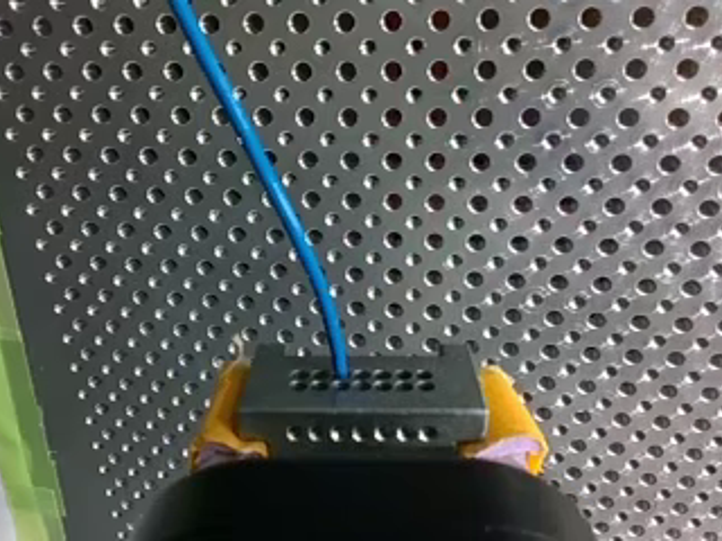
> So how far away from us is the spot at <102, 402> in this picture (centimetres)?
Roughly 41.3 centimetres.
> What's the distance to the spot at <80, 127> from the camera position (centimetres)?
Roughly 33.3 centimetres.
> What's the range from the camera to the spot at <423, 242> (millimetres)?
Roughly 334 millimetres.
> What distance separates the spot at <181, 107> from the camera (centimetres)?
Roughly 32.0 centimetres.
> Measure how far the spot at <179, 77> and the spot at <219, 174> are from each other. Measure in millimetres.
Roughly 48 millimetres.
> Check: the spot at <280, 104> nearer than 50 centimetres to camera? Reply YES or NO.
YES.
